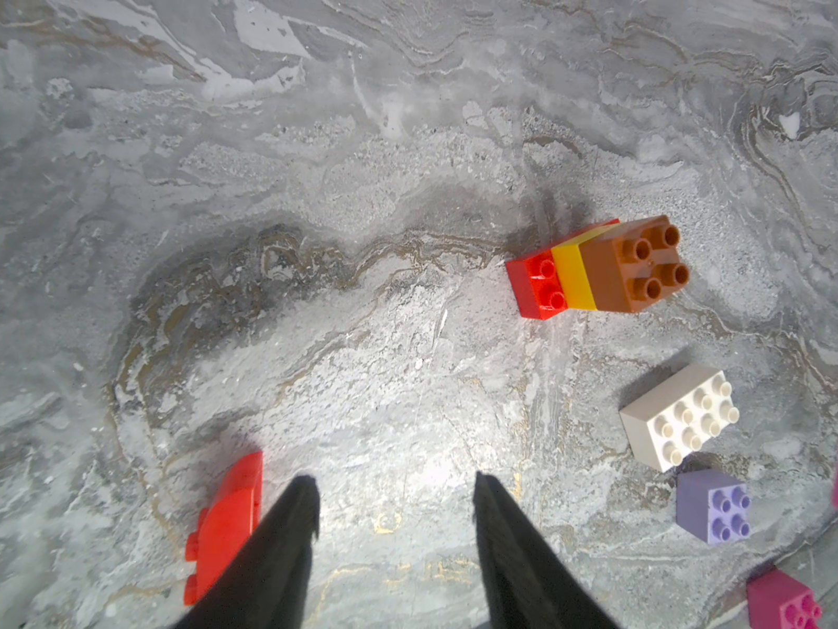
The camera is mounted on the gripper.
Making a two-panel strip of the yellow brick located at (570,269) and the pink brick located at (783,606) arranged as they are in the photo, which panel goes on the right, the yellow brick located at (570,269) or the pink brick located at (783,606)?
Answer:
The pink brick.
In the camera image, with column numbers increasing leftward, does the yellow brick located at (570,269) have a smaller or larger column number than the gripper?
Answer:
Smaller.
